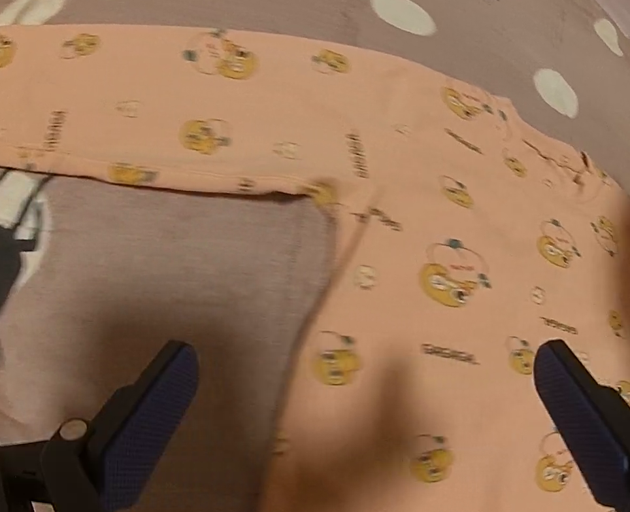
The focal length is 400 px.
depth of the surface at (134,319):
15.9cm.
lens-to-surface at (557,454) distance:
18.9cm.
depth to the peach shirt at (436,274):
21.4cm.
